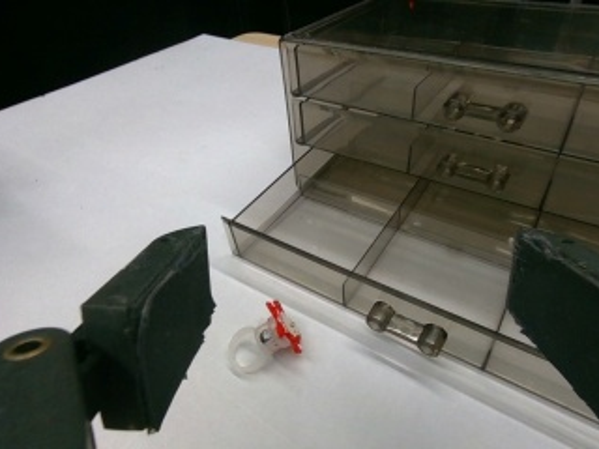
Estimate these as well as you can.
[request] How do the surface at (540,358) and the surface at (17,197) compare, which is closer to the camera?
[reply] The surface at (540,358).
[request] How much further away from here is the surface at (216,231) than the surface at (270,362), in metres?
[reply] 0.076 metres.
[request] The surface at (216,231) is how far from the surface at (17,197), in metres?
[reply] 0.169 metres.
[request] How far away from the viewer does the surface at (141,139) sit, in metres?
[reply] 0.374 metres.
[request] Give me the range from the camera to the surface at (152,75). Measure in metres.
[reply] 0.494 metres.
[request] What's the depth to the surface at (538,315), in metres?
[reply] 0.083 metres.
